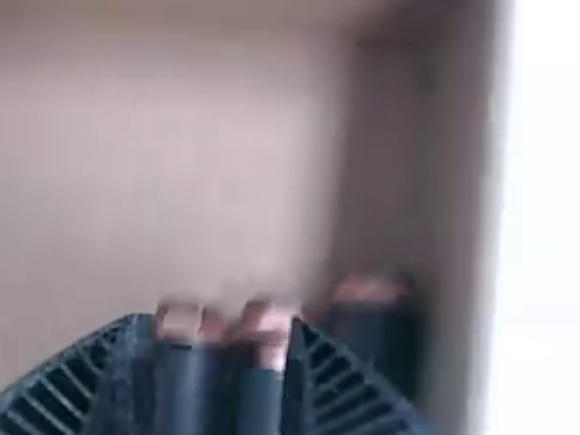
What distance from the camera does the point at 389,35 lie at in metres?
0.19

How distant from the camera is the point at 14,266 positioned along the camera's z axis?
0.19 metres

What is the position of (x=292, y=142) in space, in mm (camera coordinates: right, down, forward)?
(1, -19, 194)

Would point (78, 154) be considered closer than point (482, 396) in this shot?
No

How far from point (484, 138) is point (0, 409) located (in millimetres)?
93

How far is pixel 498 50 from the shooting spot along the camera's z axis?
0.14 meters

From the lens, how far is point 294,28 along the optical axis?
195 millimetres

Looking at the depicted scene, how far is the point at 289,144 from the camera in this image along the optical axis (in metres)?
0.19

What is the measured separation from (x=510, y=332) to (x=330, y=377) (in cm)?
3.1

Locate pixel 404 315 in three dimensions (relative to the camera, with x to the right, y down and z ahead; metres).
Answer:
(0.023, 0.020, 0.163)

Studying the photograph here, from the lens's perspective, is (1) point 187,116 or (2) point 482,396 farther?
(1) point 187,116

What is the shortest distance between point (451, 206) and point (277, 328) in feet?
0.14

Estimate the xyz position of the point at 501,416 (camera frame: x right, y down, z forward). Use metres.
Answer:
(0.033, 0.031, 0.127)

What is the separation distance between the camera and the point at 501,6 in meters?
0.14

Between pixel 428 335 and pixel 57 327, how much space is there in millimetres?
87

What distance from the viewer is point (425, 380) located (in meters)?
0.15

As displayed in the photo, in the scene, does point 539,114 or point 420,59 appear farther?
point 420,59

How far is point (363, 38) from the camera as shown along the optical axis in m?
0.20

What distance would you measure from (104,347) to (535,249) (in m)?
0.07

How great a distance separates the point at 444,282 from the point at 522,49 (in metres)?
0.04

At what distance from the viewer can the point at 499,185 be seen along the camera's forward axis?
0.452 feet
